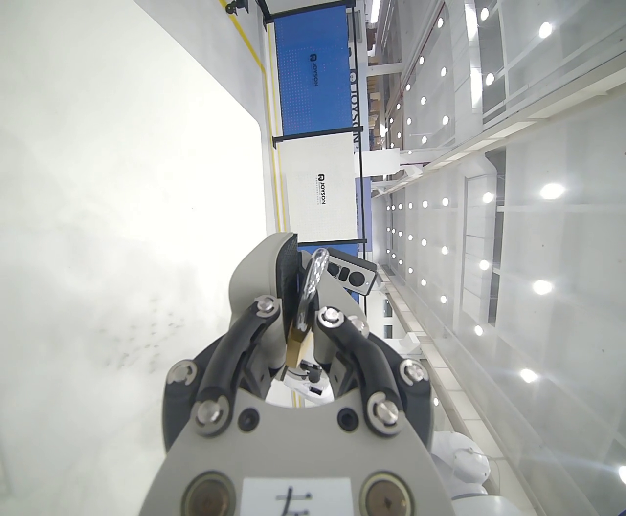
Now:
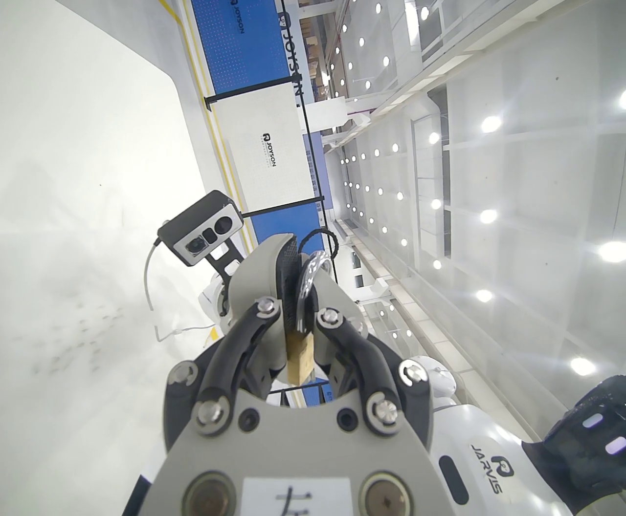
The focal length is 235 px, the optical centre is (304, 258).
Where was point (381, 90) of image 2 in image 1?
[437, 146]
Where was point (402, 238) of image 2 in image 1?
[442, 295]
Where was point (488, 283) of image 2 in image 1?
[534, 361]
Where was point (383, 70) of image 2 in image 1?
[441, 128]
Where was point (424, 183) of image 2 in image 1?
[473, 242]
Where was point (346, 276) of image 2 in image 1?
[374, 323]
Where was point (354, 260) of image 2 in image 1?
[386, 308]
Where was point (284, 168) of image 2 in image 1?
[332, 207]
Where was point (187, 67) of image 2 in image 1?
[263, 110]
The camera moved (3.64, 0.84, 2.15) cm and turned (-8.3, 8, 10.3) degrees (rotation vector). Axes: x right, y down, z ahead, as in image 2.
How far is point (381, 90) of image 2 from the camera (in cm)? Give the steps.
Match in image 1: (437, 146)
Lens distortion: too large to triangulate
Estimated depth ≈ 615.1 cm
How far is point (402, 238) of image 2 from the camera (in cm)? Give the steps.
Match in image 1: (442, 295)
Lens distortion: small
With the camera's turn undone = (442, 295) rotated by (8.3, -8, -10.3) degrees = (402, 239)
Parallax in y = 239 - 238 = 1 px, too small to triangulate
Estimated depth ≈ 741.7 cm
